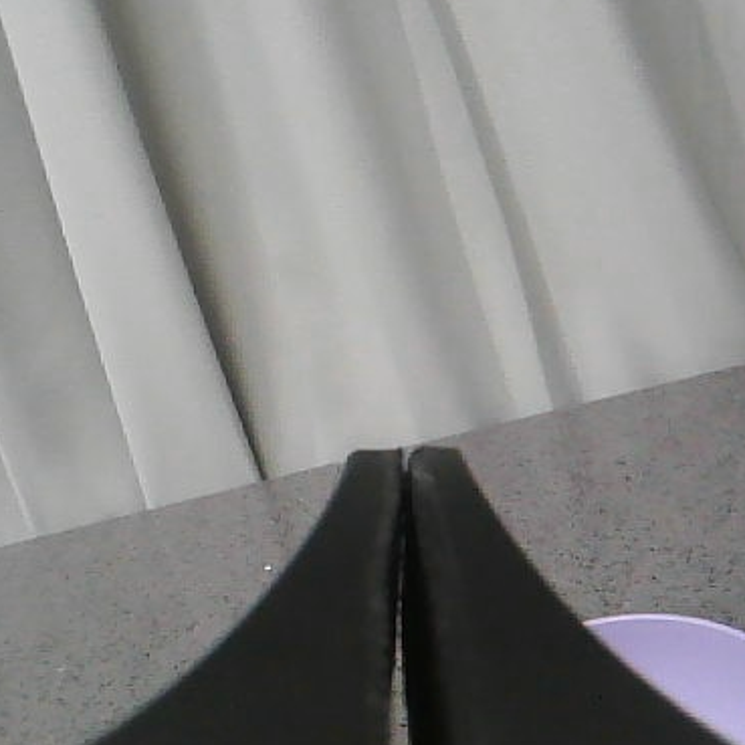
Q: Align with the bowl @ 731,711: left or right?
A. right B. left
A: A.
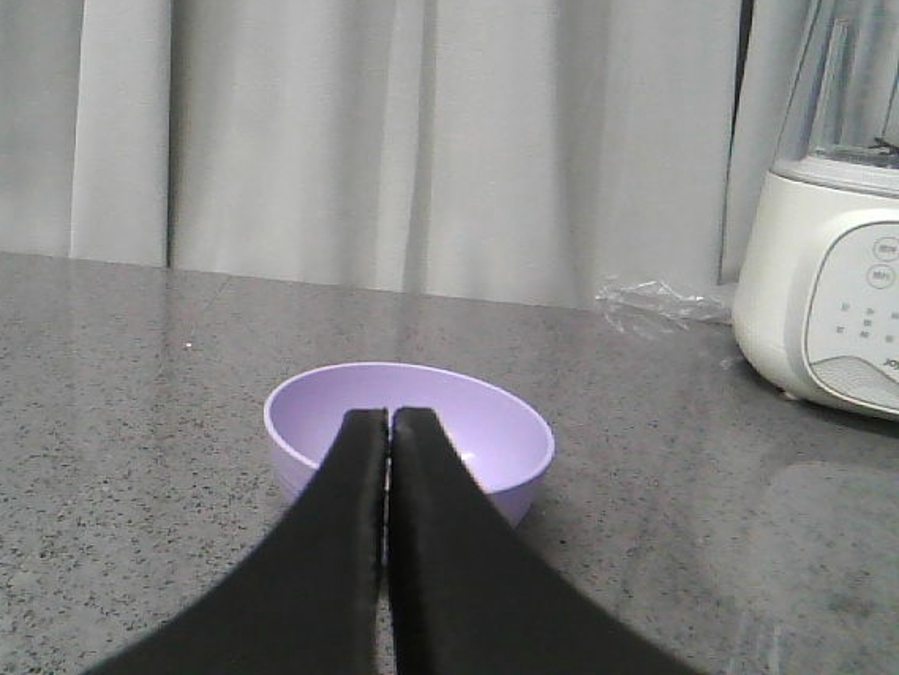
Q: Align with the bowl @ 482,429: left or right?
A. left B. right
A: B.
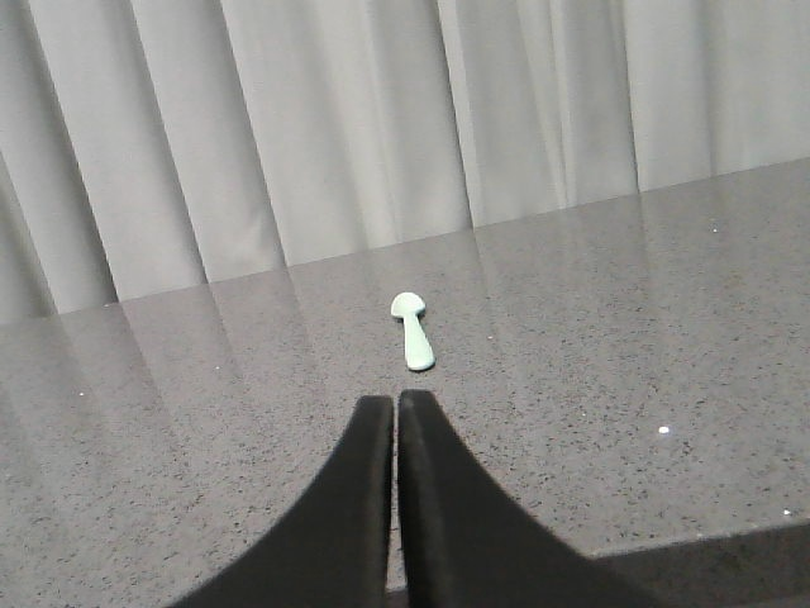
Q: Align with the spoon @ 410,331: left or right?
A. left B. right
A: B.
